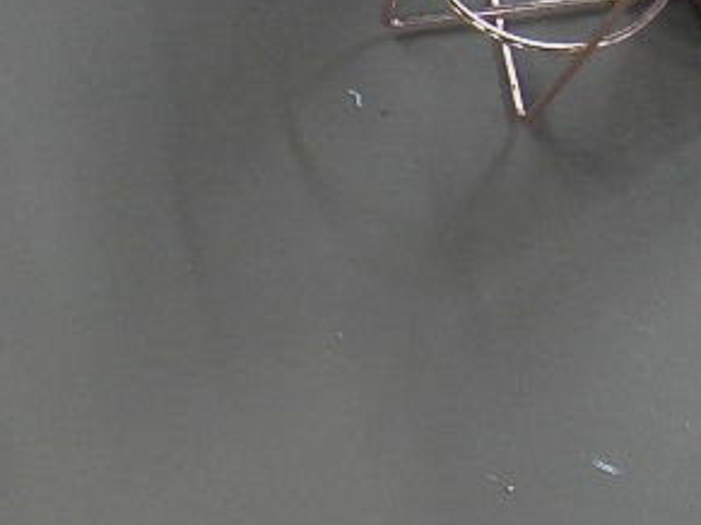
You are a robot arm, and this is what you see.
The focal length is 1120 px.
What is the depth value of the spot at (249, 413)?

approximately 381 millimeters

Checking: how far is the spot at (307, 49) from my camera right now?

approximately 422 millimeters

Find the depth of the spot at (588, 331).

approximately 408 millimeters

